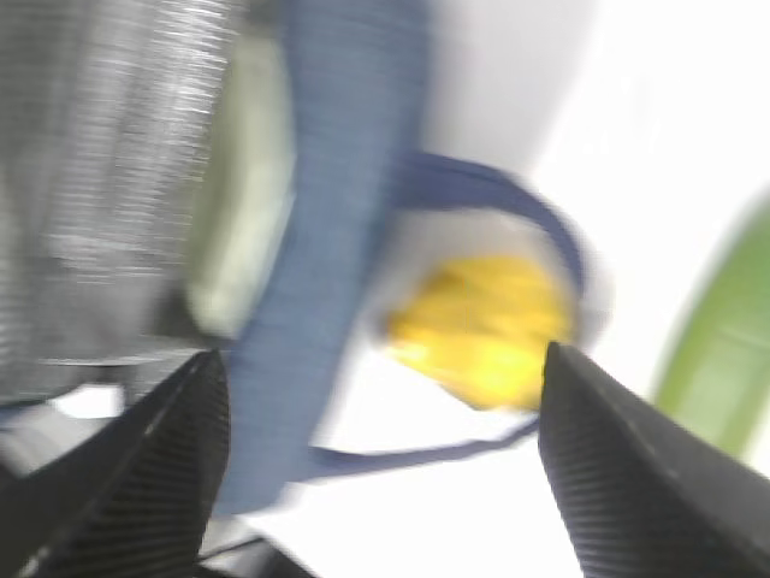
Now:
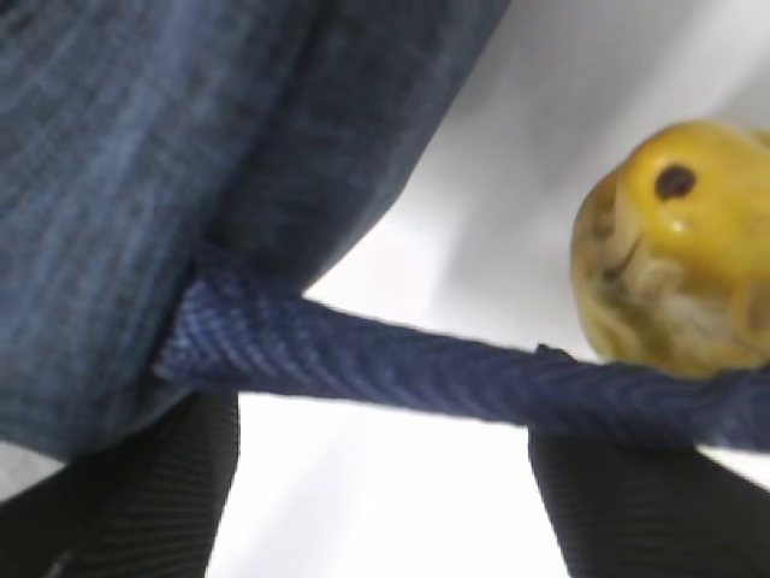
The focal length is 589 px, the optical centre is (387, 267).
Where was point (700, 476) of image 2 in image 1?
on the gripper
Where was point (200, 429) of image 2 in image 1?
on the gripper
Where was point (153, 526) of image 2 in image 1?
on the gripper
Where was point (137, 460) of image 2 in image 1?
on the gripper
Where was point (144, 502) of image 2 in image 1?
on the gripper
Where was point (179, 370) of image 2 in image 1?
moved
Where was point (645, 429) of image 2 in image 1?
on the gripper
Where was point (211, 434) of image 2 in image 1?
on the gripper
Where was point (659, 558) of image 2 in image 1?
on the gripper
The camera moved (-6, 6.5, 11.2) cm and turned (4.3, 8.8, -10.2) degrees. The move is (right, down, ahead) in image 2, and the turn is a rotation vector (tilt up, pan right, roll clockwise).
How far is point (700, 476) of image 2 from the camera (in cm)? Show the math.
In image 1: it moves with the camera, so can't triangulate
Depth ~ 7.5 cm
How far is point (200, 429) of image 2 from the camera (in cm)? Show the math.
In image 1: it moves with the camera, so can't triangulate
Depth ~ 9.6 cm
